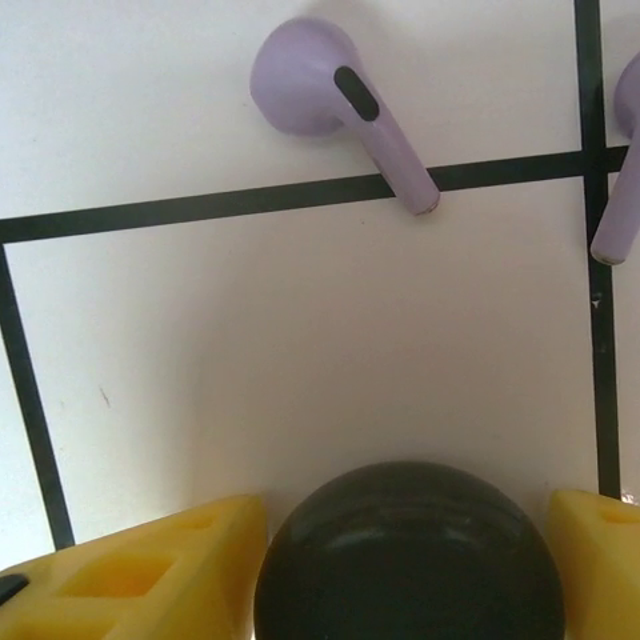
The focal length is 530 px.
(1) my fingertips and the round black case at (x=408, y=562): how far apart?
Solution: 1.8 cm
